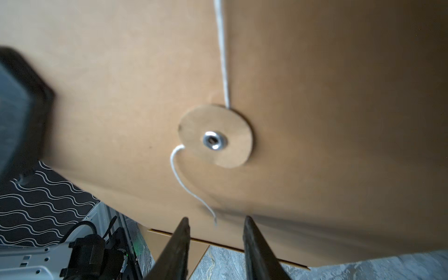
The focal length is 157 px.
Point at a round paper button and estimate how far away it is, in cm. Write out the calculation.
Location: (215, 138)
Edges: (179, 123), (252, 146)
Size in the image = sqrt((252 - 179)^2 + (146 - 123)^2) = 77 px
Real size: about 2.8 cm
Depth = focal length * real size / size in the image = 157 * 2.8 / 77 = 5.7 cm
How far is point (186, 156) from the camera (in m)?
0.075
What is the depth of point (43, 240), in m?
0.559
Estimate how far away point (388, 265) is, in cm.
24.9
